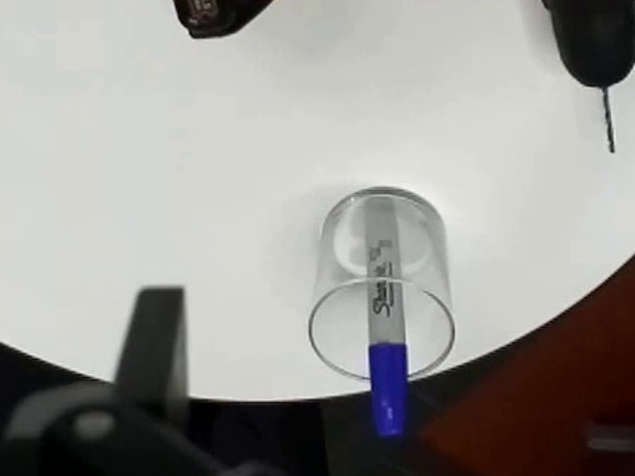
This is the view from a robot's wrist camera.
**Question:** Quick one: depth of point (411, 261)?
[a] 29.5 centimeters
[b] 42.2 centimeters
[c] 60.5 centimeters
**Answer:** [c]

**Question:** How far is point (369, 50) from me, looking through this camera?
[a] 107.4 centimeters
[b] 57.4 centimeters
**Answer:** [b]

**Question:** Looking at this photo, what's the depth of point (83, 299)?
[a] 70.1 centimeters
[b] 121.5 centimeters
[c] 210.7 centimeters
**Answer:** [a]

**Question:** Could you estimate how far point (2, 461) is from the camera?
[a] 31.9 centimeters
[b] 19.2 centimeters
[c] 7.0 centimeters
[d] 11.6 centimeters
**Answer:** [d]

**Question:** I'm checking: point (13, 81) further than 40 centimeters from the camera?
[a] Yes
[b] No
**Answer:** [a]

